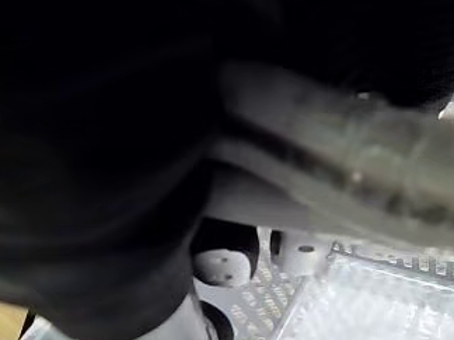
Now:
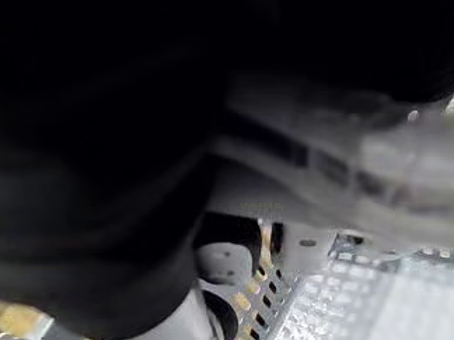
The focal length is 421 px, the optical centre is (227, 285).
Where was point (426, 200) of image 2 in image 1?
on the gripper
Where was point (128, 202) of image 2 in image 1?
on the gripper
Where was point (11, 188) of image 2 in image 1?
on the gripper
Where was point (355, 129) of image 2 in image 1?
on the gripper
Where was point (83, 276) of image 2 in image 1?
on the gripper
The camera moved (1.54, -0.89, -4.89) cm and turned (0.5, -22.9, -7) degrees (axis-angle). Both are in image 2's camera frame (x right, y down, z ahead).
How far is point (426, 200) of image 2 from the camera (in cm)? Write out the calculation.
In image 1: it moves with the camera, so can't triangulate
Estimated depth: about 5.8 cm
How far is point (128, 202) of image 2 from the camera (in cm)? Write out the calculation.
In image 1: it moves with the camera, so can't triangulate
Estimated depth: about 6.3 cm
